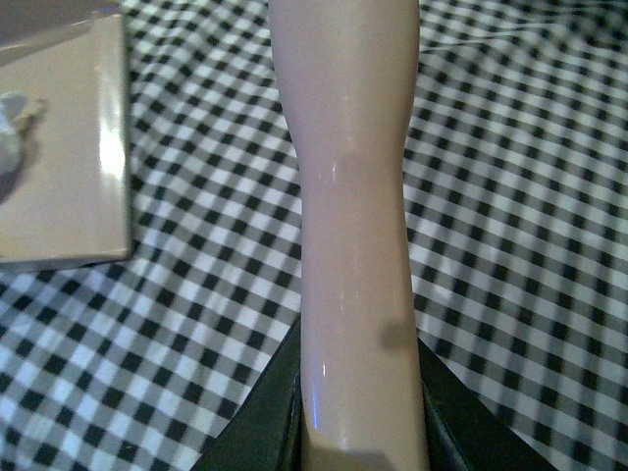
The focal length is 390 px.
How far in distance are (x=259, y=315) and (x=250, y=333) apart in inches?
0.46

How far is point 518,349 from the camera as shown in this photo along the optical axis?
0.746 ft

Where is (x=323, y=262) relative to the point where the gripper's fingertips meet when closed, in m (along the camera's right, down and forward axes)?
(-0.006, -0.018, -0.021)

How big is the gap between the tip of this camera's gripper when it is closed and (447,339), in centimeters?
15.1

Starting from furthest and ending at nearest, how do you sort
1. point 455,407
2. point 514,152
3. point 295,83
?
1. point 514,152
2. point 295,83
3. point 455,407

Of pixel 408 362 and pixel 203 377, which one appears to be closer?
pixel 408 362

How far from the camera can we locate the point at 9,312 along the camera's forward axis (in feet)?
0.78

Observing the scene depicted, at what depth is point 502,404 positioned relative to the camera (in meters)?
0.22

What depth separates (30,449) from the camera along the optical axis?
0.680 ft

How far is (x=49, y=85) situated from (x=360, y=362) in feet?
1.12

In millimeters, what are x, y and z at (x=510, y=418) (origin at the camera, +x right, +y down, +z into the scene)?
(109, 99, 215)

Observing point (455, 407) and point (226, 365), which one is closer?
point (455, 407)

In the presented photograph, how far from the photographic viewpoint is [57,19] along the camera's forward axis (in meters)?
0.33

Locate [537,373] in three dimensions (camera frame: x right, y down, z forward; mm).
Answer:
(129, 77, 223)

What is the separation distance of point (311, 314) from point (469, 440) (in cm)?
3.4

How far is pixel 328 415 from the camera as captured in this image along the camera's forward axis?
0.07 m

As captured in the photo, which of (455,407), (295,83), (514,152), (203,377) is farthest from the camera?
(514,152)

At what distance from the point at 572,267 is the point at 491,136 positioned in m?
0.11

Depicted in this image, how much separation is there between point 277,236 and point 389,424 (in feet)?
0.64

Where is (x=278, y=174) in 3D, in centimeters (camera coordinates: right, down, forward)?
(-2.5, -4.6, 27.5)

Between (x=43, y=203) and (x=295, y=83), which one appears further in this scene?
(x=43, y=203)

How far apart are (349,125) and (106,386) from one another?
0.21 meters

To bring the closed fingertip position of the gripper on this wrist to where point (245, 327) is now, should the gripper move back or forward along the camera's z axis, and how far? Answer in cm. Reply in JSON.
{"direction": "forward", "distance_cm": 13.5}

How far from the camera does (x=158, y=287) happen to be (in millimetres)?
242

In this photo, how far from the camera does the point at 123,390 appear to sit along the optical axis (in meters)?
0.22

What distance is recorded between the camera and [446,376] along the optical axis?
3.03 inches

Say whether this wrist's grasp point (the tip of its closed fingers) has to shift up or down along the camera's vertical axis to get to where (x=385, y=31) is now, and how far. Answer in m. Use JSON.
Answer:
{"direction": "up", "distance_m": 0.072}
